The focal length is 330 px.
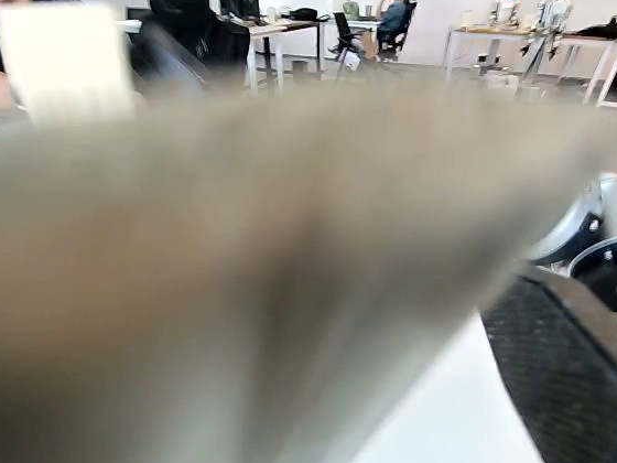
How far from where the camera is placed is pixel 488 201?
0.223 feet

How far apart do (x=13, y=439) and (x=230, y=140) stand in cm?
5.1

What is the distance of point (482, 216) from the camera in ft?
0.222

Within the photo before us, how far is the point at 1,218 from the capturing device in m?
0.045

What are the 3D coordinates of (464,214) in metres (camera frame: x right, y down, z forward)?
(0.031, -0.003, 0.066)

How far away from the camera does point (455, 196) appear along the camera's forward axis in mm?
67

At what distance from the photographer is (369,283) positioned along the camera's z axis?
0.166 ft

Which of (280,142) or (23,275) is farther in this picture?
(280,142)

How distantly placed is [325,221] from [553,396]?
0.168 feet

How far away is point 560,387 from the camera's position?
5.6 centimetres

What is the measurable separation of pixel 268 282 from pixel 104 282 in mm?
21

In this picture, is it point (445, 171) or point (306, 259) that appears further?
point (445, 171)

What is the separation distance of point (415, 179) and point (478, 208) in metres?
0.015

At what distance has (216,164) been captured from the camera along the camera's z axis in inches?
2.42

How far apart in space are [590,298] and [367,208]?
0.044 metres

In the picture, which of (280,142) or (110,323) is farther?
(280,142)

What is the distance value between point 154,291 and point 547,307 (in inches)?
2.61

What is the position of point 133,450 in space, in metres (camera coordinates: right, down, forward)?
(-0.022, 0.028, 0.042)

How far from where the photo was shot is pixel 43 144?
0.056 m

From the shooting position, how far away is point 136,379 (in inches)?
1.65

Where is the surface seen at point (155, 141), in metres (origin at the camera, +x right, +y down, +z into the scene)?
(-0.027, -0.016, 0.060)
